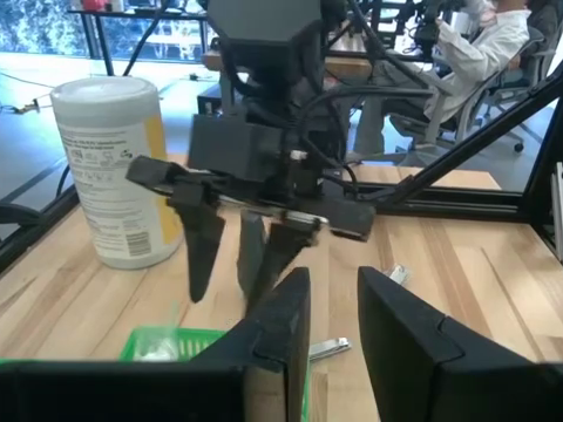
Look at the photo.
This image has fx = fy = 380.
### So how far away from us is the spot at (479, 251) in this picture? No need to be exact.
approximately 52 centimeters

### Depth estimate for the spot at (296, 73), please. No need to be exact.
approximately 24 centimeters

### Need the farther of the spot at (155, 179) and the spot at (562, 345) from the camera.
the spot at (562, 345)

